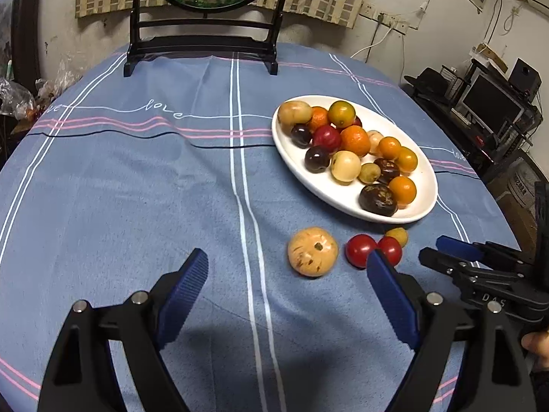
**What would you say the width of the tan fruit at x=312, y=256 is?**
around 42 millimeters

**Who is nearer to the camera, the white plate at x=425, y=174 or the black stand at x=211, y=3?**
the white plate

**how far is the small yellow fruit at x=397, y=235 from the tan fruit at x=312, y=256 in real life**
around 111 millimeters

